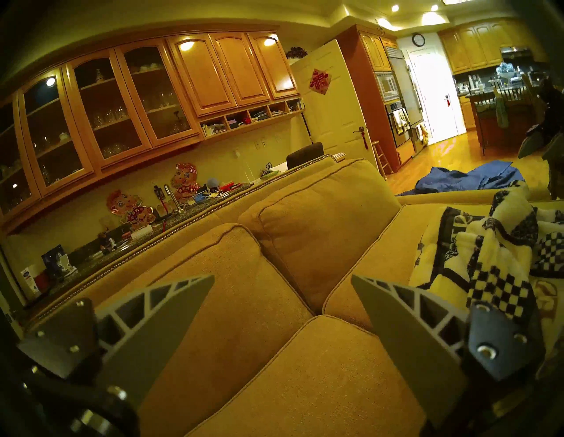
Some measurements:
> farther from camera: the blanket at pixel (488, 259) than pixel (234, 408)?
No
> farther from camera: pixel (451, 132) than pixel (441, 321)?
Yes
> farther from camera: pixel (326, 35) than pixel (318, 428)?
Yes
